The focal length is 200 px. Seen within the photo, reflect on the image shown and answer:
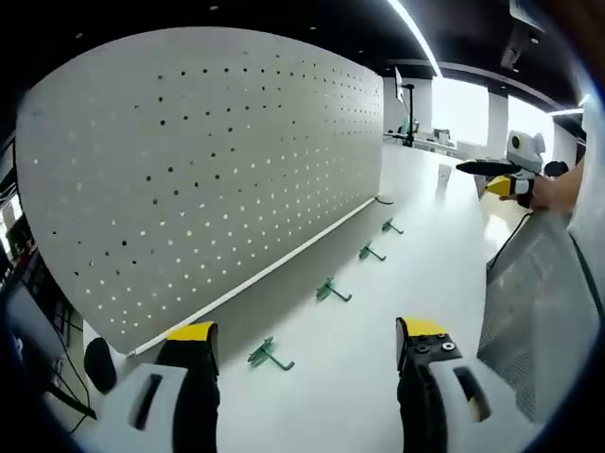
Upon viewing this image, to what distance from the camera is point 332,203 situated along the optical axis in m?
0.41

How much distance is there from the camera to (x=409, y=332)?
0.261 feet

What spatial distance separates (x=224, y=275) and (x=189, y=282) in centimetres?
5.5

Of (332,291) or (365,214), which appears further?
(365,214)

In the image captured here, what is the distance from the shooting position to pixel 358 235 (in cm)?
41.8

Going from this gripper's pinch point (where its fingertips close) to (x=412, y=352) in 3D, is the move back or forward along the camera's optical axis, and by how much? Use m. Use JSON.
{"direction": "back", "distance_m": 0.058}

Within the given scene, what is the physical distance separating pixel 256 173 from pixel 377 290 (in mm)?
245

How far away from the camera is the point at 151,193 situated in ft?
0.52

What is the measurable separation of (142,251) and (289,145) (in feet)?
0.79

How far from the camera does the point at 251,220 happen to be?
0.27 metres

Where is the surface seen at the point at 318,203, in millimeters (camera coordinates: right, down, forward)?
(24, -51, 372)

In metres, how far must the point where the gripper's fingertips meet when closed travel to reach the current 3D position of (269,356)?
0.13

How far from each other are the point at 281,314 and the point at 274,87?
1.017 ft

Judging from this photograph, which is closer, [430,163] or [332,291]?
[332,291]

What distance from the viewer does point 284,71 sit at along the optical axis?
211 millimetres

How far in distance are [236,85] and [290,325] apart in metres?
0.31

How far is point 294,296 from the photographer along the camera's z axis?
11.27 inches

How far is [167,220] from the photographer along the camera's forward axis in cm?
18.1

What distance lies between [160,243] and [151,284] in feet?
0.18

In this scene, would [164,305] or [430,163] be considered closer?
[164,305]

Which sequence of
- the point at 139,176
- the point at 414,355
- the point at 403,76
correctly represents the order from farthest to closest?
the point at 403,76, the point at 139,176, the point at 414,355

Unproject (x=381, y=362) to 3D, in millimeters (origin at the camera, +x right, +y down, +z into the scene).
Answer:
(89, 155, 185)

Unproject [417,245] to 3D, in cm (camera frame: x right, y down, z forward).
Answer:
(23.3, 3.2, 37.0)

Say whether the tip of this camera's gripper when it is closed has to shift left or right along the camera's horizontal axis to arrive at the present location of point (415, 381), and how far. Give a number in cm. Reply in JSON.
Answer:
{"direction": "right", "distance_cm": 4.5}

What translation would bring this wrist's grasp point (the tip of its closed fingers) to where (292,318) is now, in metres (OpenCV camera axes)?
(-0.015, 0.069, 0.129)

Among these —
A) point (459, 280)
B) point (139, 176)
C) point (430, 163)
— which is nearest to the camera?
point (139, 176)

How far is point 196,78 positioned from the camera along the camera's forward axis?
5.51 inches
